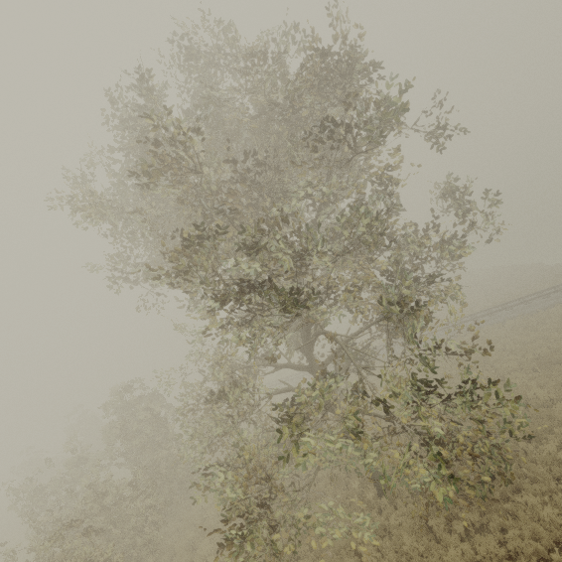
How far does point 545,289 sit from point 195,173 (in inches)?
1177

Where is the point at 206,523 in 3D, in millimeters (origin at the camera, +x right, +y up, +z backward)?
(-3430, -11047, -13923)

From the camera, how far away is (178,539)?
1452cm

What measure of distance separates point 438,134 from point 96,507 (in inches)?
729

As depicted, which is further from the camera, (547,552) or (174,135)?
(547,552)

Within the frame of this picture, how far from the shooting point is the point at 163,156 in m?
6.52

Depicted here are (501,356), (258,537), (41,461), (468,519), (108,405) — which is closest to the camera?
(258,537)

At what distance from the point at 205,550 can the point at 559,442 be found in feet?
44.4

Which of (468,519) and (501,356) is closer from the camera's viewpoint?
(468,519)

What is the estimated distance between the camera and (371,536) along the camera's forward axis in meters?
7.11

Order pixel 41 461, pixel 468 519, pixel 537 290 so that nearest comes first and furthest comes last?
pixel 468 519 → pixel 537 290 → pixel 41 461

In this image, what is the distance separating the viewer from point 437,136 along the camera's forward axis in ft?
28.1

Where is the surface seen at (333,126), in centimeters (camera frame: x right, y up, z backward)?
(101, 301, -638)

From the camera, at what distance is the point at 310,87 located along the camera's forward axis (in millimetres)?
7990

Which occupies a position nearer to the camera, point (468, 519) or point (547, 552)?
point (547, 552)

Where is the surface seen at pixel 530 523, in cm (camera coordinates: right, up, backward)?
(635, -620, -796)

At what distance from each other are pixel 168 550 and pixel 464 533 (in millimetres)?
12607

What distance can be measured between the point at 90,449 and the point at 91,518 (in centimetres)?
2488

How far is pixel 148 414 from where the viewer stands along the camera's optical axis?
16405 millimetres
